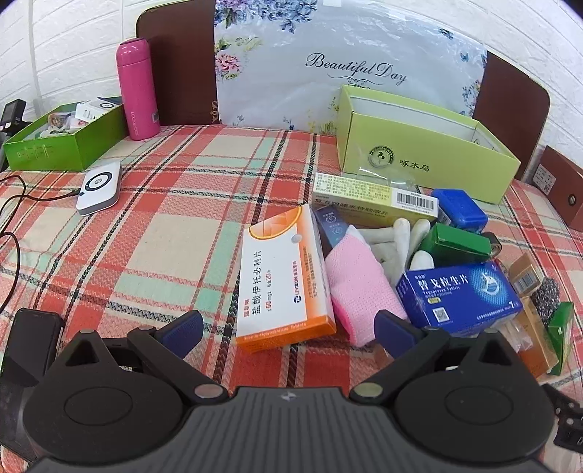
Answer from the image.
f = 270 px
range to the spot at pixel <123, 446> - 4 centimeters
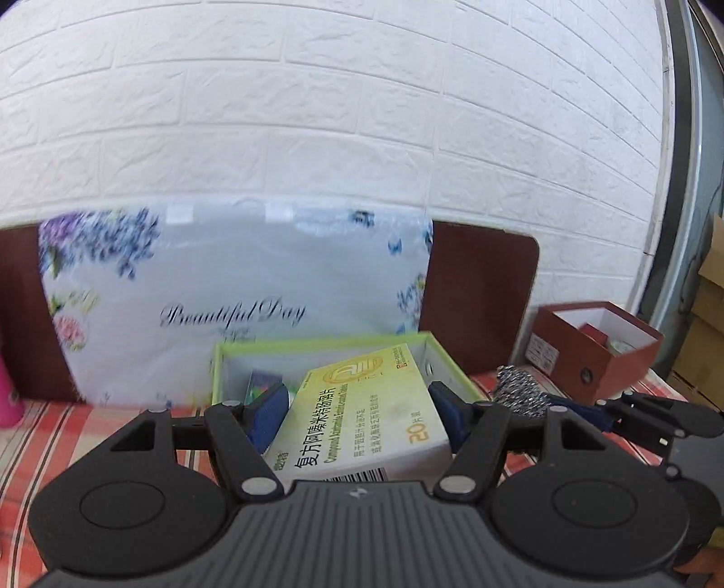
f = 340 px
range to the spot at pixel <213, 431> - 8 centimeters
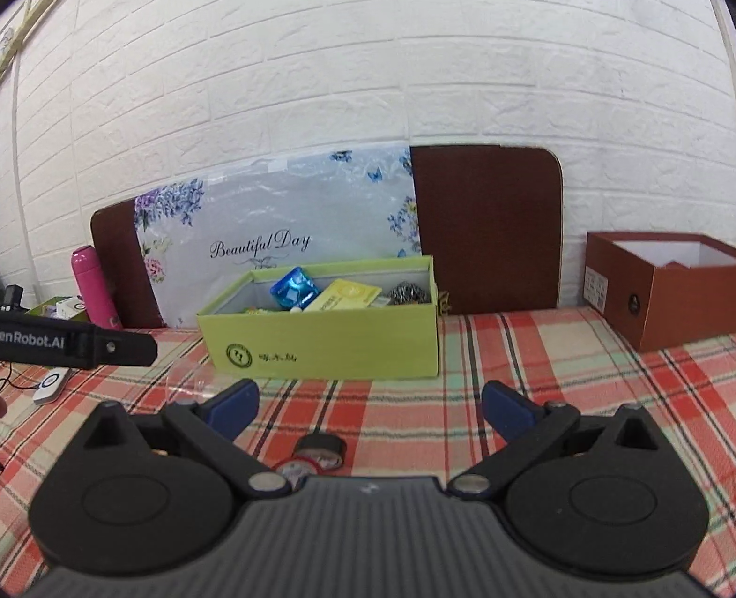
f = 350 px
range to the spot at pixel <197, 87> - 44 centimeters
